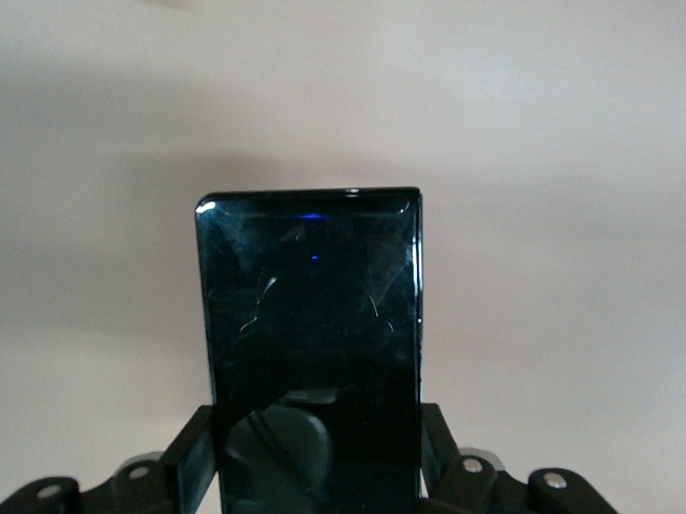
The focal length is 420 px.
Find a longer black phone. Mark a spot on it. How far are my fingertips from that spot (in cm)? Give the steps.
Where the fingertips would meet: pixel (320, 418), depth ~ 16.4 cm
Longer black phone: pixel (311, 273), depth ~ 13.1 cm
Forward = object depth - fingertip depth = 13.1 - 16.4 = -3.3 cm
Right of the fingertips ~ -0.1 cm
Down from the fingertips ~ -5.8 cm
Straight-line distance = sqrt(forward**2 + right**2 + down**2) = sqrt((-3.3)**2 + (-0.1)**2 + (-5.8)**2) = 6.7 cm
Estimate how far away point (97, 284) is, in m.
0.22
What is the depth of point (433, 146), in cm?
22.3
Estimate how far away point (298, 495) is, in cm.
14.3
